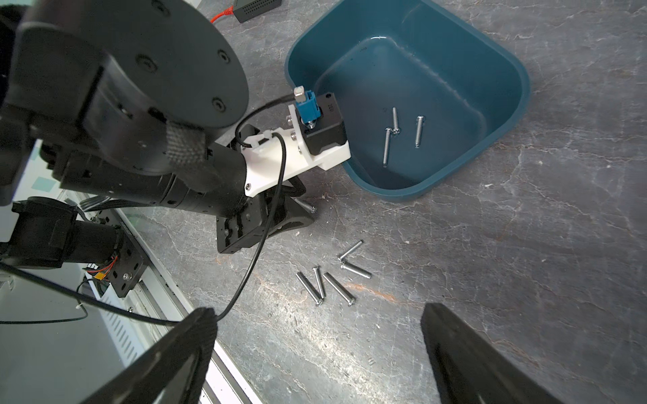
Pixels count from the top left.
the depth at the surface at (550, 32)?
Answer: 0.250 m
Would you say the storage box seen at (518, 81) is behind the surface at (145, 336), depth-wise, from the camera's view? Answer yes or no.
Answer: no
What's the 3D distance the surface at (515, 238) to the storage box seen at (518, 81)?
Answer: 0.128 m
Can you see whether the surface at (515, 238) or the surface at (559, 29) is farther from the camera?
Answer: the surface at (559, 29)
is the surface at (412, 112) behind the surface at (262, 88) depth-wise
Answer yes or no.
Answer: no
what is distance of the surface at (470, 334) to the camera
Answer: 0.074 m
